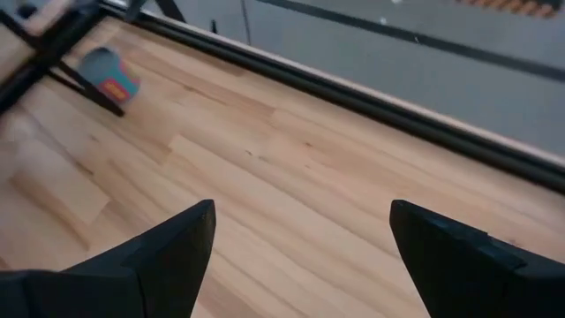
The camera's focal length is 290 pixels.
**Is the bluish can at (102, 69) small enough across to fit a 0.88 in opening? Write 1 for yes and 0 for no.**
0

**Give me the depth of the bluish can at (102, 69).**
0.398 m

